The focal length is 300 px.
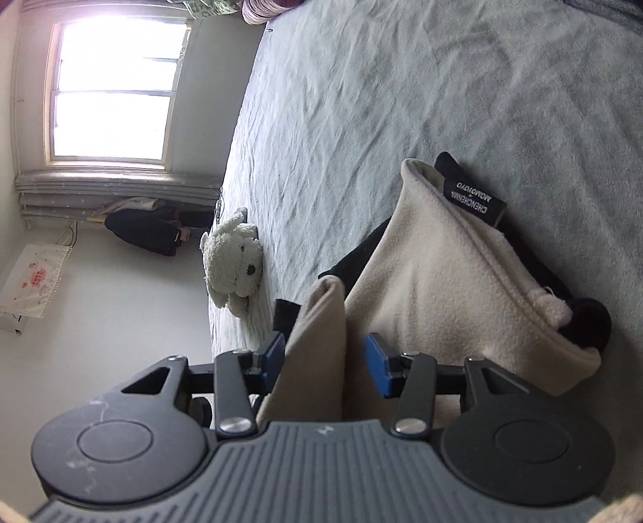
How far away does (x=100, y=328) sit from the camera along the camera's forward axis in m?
1.77

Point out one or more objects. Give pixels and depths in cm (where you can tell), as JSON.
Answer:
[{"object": "window", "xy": [109, 93]}, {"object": "white plush dog", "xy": [233, 262], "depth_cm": 54.6}]

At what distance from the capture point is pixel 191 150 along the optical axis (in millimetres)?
2260

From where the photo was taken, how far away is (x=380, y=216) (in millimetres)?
224

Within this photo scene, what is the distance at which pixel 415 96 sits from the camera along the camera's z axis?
0.631 ft

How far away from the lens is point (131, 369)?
5.586ft

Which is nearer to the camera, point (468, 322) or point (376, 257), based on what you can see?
point (468, 322)

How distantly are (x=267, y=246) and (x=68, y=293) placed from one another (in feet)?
7.76

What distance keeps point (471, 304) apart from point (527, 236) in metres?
0.05

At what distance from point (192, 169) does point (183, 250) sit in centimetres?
74.4

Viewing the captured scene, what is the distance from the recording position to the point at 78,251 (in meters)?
2.04

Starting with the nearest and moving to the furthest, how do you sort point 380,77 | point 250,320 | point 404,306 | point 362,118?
point 404,306 < point 380,77 < point 362,118 < point 250,320

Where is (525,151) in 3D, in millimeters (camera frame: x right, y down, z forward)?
(97, -56, 112)

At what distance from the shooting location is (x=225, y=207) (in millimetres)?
1249

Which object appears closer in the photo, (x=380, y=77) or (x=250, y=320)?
(x=380, y=77)

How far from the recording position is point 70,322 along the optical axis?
5.480 feet

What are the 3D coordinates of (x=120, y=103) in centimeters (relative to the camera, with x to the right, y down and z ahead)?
(-174.7, -140.7, 183.7)

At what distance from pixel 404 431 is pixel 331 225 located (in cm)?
26.8
